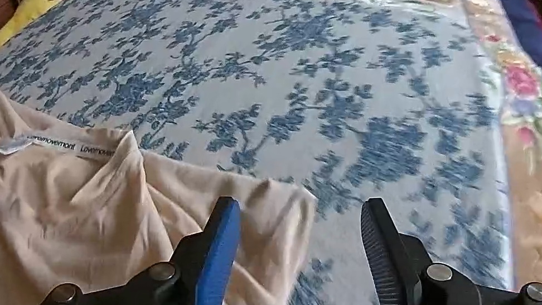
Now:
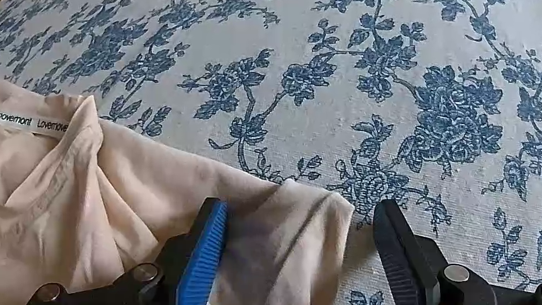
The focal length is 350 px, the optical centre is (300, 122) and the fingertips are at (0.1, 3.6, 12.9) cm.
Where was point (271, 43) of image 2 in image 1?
[259, 99]
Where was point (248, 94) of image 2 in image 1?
[243, 135]
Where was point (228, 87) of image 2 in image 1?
[229, 130]
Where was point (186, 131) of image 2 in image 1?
[200, 159]
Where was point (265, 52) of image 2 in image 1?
[255, 106]
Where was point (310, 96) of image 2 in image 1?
[286, 138]
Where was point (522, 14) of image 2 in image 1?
[453, 74]
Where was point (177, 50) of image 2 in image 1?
[190, 101]
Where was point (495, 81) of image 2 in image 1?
[421, 126]
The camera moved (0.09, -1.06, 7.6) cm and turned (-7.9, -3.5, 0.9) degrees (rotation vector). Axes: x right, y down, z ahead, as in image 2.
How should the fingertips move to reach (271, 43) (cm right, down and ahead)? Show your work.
Same point in image 1: (259, 99)
Lens distortion: small
Corrected for the turn = (259, 99) rotated by (7.9, 3.5, -0.9) degrees = (279, 51)
Parallax in x = 279 − 271 = 8 px, too small to triangulate
Depth ≈ 19.4 cm
Right of the camera = (x − centre x) × depth / focal length = (271 − 300) × 19.4 / 350 = -1.6 cm
Down from the camera = (y − centre y) × depth / focal length = (43 − 122) × 19.4 / 350 = -4.4 cm
From the fingertips = (right, down, depth) − fingertips = (-1.6, -4.4, 19.4) − (0.1, 3.6, 12.9) = (-1.7, -8.0, 6.5) cm
Between the fingers? no
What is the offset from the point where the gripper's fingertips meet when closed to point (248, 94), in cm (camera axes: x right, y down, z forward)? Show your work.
Same point in image 1: (243, 135)
Lens distortion: too large to triangulate
Depth ≈ 17.5 cm
Right of the camera = (x − centre x) × depth / focal length = (248 − 300) × 17.5 / 350 = -2.6 cm
Down from the camera = (y − centre y) × depth / focal length = (94 − 122) × 17.5 / 350 = -1.4 cm
From the fingertips = (right, down, depth) − fingertips = (-2.6, -1.4, 17.5) − (0.1, 3.6, 12.9) = (-2.7, -5.0, 4.6) cm
Between the fingers? no
